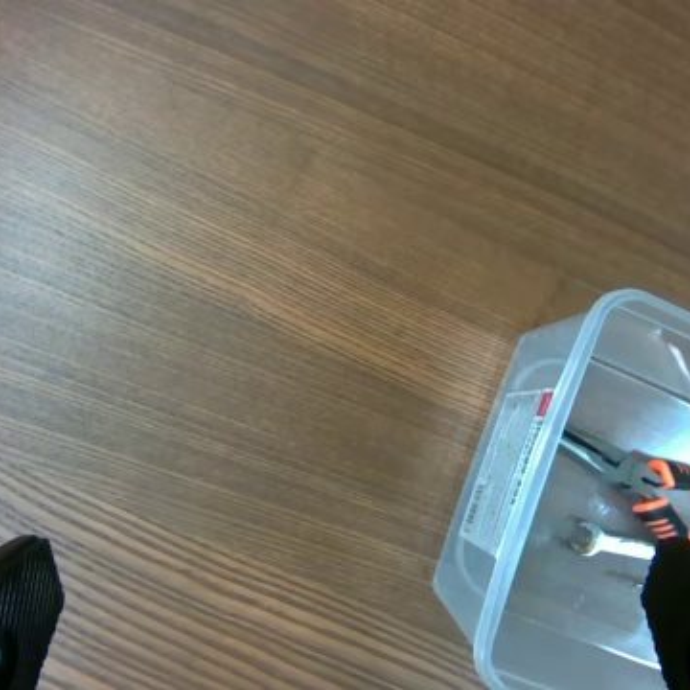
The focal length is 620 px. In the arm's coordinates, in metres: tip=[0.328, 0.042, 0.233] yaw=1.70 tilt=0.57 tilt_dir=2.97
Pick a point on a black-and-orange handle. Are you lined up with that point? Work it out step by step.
Black-and-orange handle: pixel (687, 478)
Spot straight below the gripper: (271, 446)
Gap right in the image ~ 0.244 m
Gap up in the image ~ -0.020 m
Image right, in the arm's axes = (cos(yaw), sin(yaw)) = (cos(1.70), sin(1.70)) = (-0.129, 0.992)
Image up, in the arm's axes = (-sin(yaw), cos(yaw)) = (-0.992, -0.129)
Move = gap right * image right + gap up * image up = 0.244 * (-0.129, 0.992) + (-0.020) * (-0.992, -0.129) = (-0.012, 0.245) m
Goal = tip + move = (0.328, 0.042) + (-0.012, 0.245) = (0.316, 0.287) m
Distance to move = sqrt((-0.012)**2 + 0.245**2) = 0.245 m
Lined up (within 0.02 m)? 0.245 >= 0.02, so no
